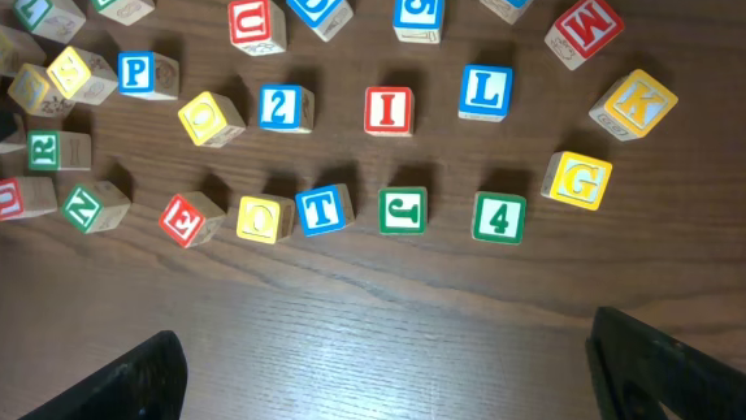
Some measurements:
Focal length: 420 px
Query: If the two objects switched spots, which would shift left in the camera's view, the block at (638, 102) or the wooden cube at (211, 117)?
Result: the block
Query: Wiping the photo from its left edge toward its right edge, which gets reached sooner, the wooden cube at (211, 117) or the block at (638, 102)?
Result: the wooden cube
